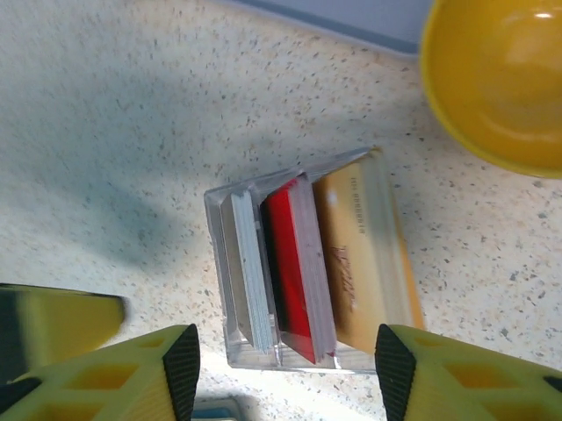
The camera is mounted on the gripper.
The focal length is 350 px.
Find the distance between the point at (22, 193) and the camera. Measure in m. -> 0.317 m
Would you say the point at (6, 298) sits under 0.3 m away from the camera? Return a boolean. -> true
Next: depth of the point at (238, 61) minus depth of the point at (185, 380). Measure in m. -> 0.164 m
Say which is more distant from the camera: the point at (82, 367) or the point at (455, 190). -> the point at (455, 190)
The point at (399, 267): more than 0.09 m from the lens or not? Return a boolean. -> true
How far is the point at (82, 367) to the point at (399, 267)? Measure in m. -> 0.114 m
what is distance between the point at (185, 380) and the point at (238, 61)
Measure in m. -> 0.223 m
